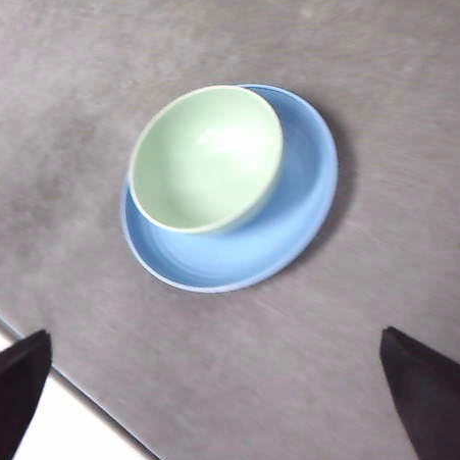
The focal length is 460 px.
1. With fingertips that can travel 10cm in a straight line, would the gripper fail to reach the blue plate at pixel <213, 262>?
Yes
2. From the green bowl at pixel <204, 168>, in which camera directions and by how much does the blue plate at pixel <213, 262> lie? Left/right, up/down, forward/back please. Measure in centimetres.
Right: 0.9cm, down: 8.6cm, back: 3.4cm
